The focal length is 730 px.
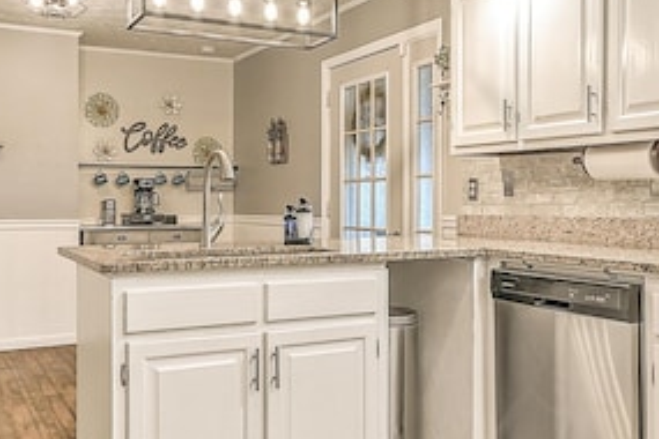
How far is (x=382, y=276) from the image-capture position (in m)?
2.63

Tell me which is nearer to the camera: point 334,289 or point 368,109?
point 334,289

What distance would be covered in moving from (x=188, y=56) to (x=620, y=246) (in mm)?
4447

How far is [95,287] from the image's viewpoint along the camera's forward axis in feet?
7.71

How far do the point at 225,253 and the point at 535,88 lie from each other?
1.48 m

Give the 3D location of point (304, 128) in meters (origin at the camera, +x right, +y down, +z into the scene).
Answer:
(-0.20, -0.70, 5.50)

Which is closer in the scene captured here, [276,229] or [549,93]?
[549,93]

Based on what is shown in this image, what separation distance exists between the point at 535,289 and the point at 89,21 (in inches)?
157

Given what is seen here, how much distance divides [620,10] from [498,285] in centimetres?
109

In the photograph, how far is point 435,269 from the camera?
9.92 ft

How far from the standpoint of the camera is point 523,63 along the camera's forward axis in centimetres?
305

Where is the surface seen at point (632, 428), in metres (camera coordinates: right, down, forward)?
(0.93, 0.64, 2.32)

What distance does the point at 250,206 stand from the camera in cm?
637

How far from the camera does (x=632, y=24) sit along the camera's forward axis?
2.60 meters

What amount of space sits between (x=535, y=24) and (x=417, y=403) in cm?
163

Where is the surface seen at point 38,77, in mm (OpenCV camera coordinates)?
(-2245, -1096, 5482)

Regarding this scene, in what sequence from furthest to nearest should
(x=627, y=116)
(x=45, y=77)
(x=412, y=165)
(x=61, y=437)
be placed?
(x=45, y=77) → (x=412, y=165) → (x=61, y=437) → (x=627, y=116)

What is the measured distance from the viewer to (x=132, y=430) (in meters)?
2.19

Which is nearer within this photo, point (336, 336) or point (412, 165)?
point (336, 336)

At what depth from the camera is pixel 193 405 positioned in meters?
2.27

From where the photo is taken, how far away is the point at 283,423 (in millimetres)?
2442

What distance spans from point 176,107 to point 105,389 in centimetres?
447

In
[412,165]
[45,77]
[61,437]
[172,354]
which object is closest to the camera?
[172,354]
